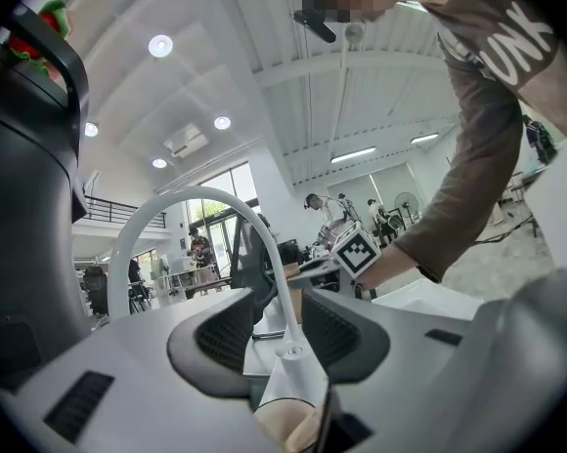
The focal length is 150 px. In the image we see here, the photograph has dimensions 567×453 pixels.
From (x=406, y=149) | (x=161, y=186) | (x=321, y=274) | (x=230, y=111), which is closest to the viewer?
(x=321, y=274)

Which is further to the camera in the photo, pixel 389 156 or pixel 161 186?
pixel 161 186

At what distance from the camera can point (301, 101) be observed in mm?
1717

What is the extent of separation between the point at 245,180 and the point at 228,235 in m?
2.270

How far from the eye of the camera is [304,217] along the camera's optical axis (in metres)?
4.774

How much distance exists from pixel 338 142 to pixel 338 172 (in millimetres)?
1966

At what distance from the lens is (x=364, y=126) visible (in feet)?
8.524

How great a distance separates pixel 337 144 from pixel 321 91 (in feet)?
5.162

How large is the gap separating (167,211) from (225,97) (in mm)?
5440

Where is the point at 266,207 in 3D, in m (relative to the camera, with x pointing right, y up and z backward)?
(-0.586, 0.655, -5.009)

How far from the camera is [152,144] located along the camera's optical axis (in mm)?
4058

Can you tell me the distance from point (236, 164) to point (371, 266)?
20.616 ft

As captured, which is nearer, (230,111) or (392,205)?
(230,111)

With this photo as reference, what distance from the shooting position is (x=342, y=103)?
6.223ft

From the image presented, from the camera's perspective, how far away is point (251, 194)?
536.8 cm

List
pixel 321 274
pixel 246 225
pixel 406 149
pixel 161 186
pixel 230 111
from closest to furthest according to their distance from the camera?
pixel 321 274 < pixel 246 225 < pixel 230 111 < pixel 406 149 < pixel 161 186

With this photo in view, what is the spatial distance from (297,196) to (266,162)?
1.772 m

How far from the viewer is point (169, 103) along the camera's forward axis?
3.015 meters

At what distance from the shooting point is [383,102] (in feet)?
6.335

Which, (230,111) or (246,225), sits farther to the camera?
(230,111)

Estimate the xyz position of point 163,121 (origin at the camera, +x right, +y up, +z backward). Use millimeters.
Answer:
(-4106, 3586, -3490)

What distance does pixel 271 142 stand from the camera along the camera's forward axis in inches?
85.42

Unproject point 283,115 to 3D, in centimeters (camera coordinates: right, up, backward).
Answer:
(1.9, 170.3, -193.1)
